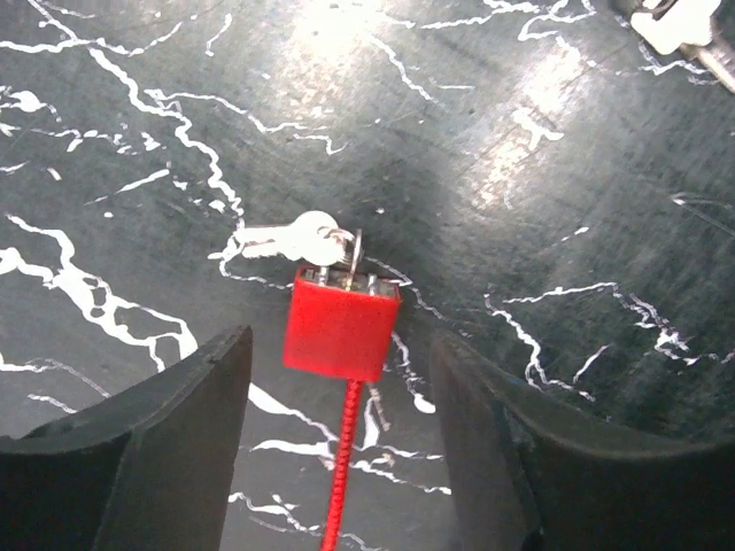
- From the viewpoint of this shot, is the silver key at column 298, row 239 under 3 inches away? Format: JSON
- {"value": false}
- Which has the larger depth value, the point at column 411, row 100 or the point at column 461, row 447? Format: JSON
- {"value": "point at column 411, row 100"}
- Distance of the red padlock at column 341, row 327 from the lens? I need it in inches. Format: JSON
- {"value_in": 6.0}
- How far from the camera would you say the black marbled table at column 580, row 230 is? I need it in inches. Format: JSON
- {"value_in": 6.5}
